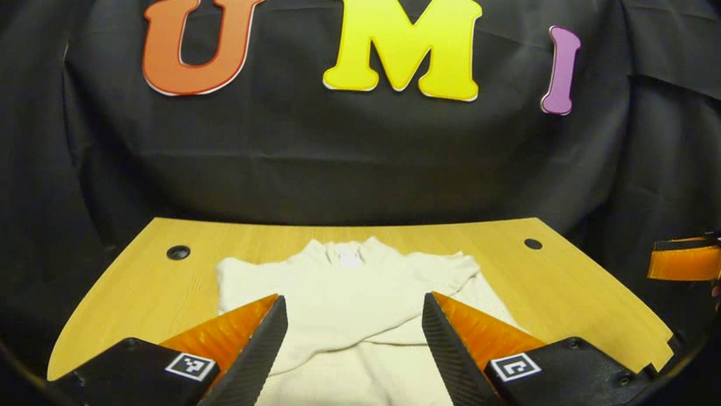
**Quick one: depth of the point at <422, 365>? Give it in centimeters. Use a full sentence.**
The estimated depth of the point at <422, 365> from the camera is 27.5 centimetres.

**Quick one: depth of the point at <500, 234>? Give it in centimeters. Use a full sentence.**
The estimated depth of the point at <500, 234> from the camera is 64.2 centimetres.

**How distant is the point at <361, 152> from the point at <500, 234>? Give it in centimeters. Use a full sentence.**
The segment joining the point at <500, 234> and the point at <361, 152> has a length of 41.6 centimetres.

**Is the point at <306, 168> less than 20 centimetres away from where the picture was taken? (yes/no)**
No.

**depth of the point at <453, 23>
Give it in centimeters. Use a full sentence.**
The estimated depth of the point at <453, 23> from the camera is 45.0 centimetres.

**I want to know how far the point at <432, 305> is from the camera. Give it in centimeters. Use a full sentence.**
The distance between the lens and the point at <432, 305> is 13.1 centimetres.

